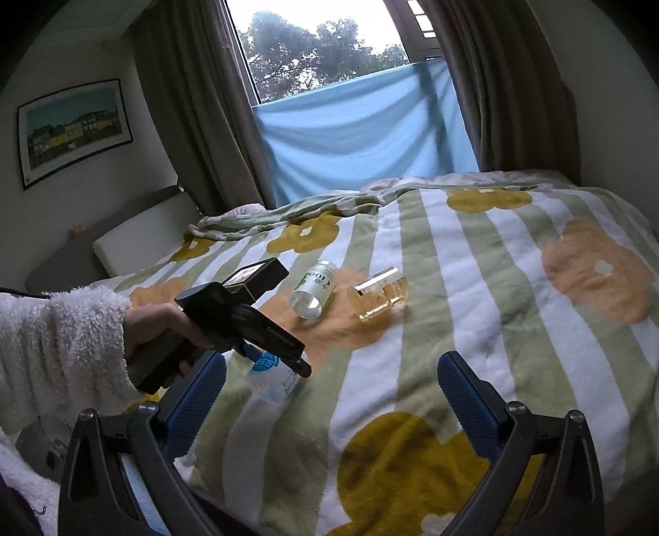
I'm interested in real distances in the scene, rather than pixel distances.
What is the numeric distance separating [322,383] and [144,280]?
76.2cm

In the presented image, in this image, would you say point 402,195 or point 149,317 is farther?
point 402,195

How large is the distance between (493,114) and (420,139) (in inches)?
15.81

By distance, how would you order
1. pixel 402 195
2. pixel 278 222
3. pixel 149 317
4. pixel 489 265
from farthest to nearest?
pixel 278 222 → pixel 402 195 → pixel 489 265 → pixel 149 317

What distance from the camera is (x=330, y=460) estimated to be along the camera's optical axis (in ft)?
0.701

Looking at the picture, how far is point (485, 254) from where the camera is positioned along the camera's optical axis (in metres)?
0.407

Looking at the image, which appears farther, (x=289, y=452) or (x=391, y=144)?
(x=391, y=144)

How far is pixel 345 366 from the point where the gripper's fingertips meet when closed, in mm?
204

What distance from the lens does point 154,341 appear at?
7.52 inches

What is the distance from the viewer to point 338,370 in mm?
315

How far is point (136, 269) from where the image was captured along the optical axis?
0.855m

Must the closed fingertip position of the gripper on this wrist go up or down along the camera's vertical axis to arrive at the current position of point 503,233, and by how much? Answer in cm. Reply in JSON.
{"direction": "up", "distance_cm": 13.2}

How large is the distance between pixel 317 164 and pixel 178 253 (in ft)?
2.597

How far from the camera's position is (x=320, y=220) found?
0.781 m

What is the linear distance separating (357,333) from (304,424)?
0.156 m

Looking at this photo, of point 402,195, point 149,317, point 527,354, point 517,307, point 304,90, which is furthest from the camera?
point 304,90

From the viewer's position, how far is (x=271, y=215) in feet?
3.091

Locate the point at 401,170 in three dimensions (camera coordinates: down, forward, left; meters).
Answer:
(-0.541, 1.133, -0.361)

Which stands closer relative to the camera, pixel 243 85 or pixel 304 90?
pixel 243 85

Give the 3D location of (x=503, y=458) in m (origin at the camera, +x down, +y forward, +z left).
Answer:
(0.050, 0.045, -0.049)

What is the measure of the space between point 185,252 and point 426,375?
955 millimetres

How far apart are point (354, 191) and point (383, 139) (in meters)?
0.438

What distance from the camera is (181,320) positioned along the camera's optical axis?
20.2 centimetres

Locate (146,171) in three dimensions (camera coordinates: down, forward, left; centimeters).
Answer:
(-60.2, 103.4, 100.8)

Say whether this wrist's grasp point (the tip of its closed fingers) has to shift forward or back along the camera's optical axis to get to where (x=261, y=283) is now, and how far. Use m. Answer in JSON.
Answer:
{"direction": "forward", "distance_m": 0.128}

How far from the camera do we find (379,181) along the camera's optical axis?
97.1 centimetres

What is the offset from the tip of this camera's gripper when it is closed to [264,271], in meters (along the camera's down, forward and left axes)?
(-0.046, 0.133, 0.069)
